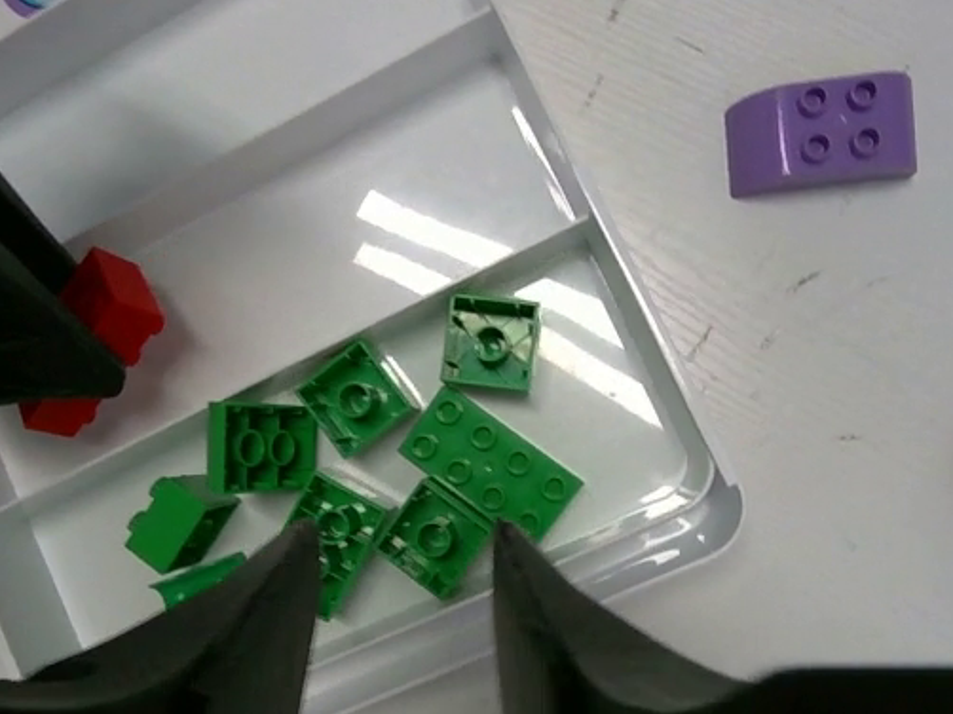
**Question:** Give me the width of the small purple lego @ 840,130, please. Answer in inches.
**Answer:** 1.4 inches

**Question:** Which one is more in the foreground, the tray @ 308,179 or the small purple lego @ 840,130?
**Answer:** the small purple lego

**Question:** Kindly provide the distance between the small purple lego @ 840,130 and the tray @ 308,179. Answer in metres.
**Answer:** 0.194 metres

